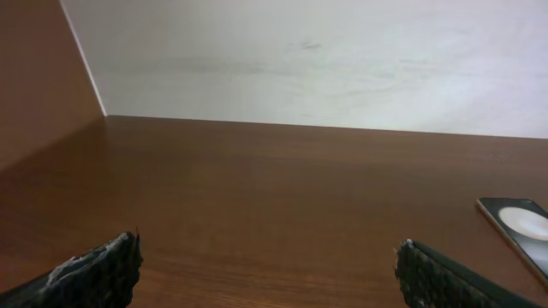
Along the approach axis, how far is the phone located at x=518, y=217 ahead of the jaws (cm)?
The phone located at x=518, y=217 is 20.7 centimetres ahead.
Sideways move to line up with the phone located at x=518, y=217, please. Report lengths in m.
Should be 0.309 metres to the right.
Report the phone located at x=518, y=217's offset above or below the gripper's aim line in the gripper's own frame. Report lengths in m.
Shift 0.152 metres down.
